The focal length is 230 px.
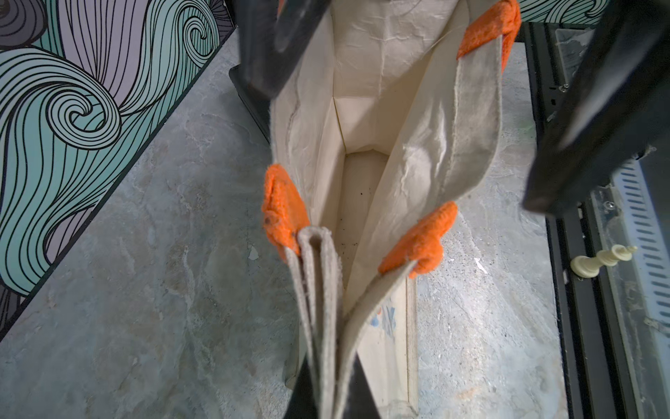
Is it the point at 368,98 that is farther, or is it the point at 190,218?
the point at 190,218

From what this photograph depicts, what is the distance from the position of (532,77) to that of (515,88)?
45mm

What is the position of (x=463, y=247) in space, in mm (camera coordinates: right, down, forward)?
(183, 46, 326)

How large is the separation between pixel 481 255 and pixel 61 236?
0.666 meters

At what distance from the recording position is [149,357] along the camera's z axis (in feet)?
0.999

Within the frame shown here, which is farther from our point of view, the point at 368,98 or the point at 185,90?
the point at 185,90

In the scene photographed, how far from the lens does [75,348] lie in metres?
0.319

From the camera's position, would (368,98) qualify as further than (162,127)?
No

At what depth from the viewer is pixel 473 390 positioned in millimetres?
257

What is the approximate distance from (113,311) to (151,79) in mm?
434

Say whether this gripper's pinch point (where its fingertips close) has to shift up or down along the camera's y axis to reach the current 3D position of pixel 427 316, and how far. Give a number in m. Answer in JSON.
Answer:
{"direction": "down", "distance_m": 0.071}

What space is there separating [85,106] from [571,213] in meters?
0.789

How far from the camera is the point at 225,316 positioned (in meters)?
0.317

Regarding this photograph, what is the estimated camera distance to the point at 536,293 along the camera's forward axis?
0.292 meters

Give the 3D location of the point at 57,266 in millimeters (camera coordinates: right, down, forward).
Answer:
(-448, 81, 382)

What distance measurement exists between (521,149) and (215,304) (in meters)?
0.524

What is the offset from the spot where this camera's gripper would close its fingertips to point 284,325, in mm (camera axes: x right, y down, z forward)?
(-61, 87, 210)

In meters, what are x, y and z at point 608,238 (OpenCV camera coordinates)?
(0.364, 0.031, 0.307)

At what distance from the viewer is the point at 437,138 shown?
0.469ft

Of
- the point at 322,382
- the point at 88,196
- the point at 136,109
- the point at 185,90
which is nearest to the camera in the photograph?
the point at 322,382

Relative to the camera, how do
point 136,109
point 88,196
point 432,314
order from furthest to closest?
point 136,109 → point 88,196 → point 432,314

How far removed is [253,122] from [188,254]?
0.868 feet

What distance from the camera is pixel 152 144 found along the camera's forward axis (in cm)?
48.0

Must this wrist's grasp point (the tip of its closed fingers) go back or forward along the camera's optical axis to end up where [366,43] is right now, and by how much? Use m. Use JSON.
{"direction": "forward", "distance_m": 0.096}

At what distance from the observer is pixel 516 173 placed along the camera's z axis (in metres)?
0.367

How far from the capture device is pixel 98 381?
29.9 cm

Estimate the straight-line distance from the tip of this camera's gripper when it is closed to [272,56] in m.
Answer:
0.099
